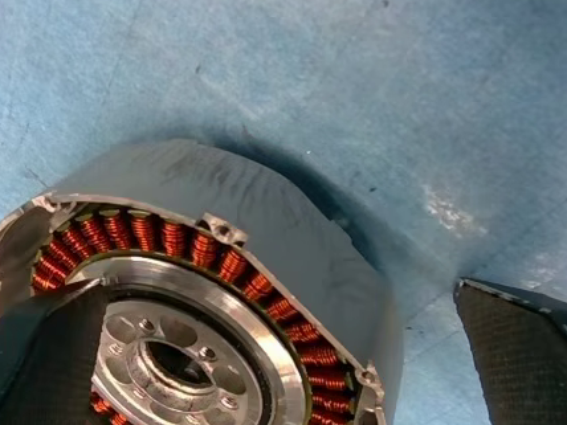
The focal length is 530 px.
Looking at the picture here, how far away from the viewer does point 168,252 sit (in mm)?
95

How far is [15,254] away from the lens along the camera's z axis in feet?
0.358

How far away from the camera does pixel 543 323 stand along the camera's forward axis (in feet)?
0.252

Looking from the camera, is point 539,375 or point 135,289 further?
point 135,289

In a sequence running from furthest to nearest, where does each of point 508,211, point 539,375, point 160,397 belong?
point 160,397 > point 508,211 > point 539,375

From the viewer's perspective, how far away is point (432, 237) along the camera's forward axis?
0.344ft

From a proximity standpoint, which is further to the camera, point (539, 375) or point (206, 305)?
point (206, 305)

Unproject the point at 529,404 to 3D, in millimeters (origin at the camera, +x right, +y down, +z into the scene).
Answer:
(37, 29, 80)

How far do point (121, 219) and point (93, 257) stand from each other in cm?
1.4

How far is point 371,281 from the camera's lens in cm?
9.9

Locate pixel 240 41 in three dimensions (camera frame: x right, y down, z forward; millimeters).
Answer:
(-8, -31, 98)

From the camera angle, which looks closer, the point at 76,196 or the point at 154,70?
the point at 76,196

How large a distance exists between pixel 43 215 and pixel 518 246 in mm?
90

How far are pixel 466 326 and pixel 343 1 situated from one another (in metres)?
0.064

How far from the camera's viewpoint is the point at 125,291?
4.08 inches

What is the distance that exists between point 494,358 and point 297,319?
1.35 inches

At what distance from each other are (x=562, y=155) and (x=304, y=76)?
0.147 feet

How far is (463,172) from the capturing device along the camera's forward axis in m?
0.096

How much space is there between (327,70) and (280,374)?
0.057 metres

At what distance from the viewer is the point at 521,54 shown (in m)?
0.084

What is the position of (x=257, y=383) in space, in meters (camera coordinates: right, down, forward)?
(-0.005, 0.034, 0.103)

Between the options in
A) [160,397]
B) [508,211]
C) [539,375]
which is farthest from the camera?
[160,397]

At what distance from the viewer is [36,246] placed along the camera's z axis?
0.111 meters
